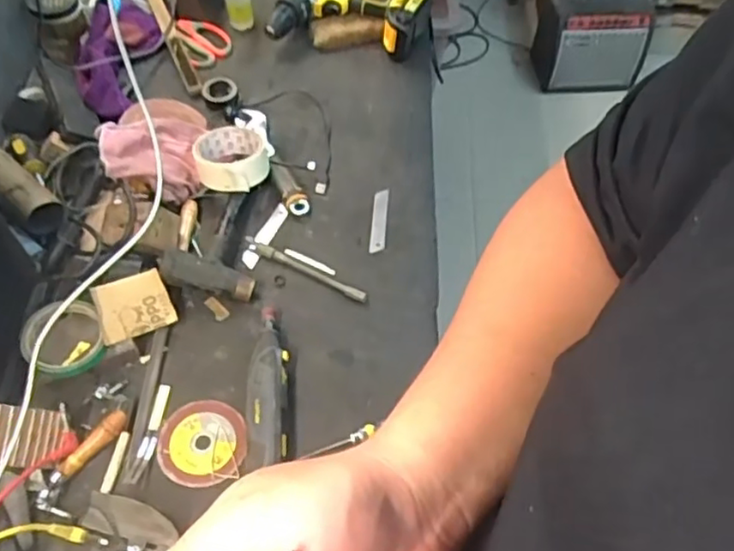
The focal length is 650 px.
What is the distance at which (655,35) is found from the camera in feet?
7.180

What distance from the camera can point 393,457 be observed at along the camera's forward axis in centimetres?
27.7

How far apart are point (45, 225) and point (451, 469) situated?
2.207 feet

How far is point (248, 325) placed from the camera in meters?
0.766

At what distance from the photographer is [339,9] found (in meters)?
1.033

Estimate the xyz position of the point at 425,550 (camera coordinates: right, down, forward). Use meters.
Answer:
(0.025, 0.119, 0.271)

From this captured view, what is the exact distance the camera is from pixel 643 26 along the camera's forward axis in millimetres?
1950

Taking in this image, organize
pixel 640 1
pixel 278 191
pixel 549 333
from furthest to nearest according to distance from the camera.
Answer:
pixel 640 1
pixel 278 191
pixel 549 333

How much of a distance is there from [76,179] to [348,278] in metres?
0.393

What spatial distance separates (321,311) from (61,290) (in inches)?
11.57

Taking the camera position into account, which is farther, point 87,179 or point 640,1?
point 640,1

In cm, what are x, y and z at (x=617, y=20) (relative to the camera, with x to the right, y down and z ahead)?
(75.5, -76.2, 198.4)

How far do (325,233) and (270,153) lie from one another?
0.152m

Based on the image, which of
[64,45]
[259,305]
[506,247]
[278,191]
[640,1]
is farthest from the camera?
[640,1]

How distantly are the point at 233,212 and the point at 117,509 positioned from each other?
14.37 inches

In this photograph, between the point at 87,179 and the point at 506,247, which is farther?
the point at 87,179

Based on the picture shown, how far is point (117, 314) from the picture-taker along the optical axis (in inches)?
28.50

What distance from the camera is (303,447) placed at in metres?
0.676

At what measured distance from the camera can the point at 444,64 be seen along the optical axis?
2.177 metres

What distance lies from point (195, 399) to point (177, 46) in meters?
0.568

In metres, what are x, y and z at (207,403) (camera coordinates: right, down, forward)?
(-0.175, 0.141, 0.704)

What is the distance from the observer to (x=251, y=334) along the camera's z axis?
2.491 feet

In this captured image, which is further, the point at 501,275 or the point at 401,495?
the point at 501,275
